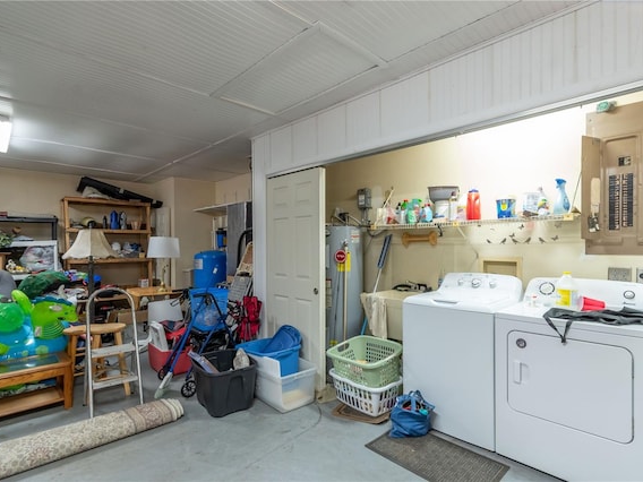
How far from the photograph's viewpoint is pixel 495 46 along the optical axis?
83.4 inches

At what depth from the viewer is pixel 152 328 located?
12.6ft

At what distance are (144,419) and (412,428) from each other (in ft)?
6.50

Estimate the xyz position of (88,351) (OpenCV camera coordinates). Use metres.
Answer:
(-1.85, 0.88, 2.74)

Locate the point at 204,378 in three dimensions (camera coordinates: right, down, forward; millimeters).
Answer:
(-957, 1122, 2811)

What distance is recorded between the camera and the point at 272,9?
1801mm

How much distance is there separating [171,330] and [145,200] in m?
3.48

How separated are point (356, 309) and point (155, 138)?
3.05 metres

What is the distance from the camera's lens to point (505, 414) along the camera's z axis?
86.8 inches

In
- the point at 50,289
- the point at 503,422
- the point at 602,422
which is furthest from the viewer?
the point at 50,289

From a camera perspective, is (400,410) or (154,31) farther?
(400,410)

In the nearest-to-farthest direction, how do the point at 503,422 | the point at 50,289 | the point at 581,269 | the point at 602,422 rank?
1. the point at 602,422
2. the point at 503,422
3. the point at 581,269
4. the point at 50,289

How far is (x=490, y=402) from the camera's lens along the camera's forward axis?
89.2 inches

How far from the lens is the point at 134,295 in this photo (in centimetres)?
495

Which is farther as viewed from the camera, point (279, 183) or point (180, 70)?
point (279, 183)

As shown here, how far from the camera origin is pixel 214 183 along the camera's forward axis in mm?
6725

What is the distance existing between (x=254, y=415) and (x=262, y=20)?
2818 millimetres

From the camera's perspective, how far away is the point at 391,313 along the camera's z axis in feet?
11.3

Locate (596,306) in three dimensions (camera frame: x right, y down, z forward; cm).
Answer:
(173, 41, 219)

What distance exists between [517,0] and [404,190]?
2203mm

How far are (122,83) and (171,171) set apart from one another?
3224 mm

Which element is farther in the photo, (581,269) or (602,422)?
(581,269)

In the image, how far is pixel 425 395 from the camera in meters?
2.59
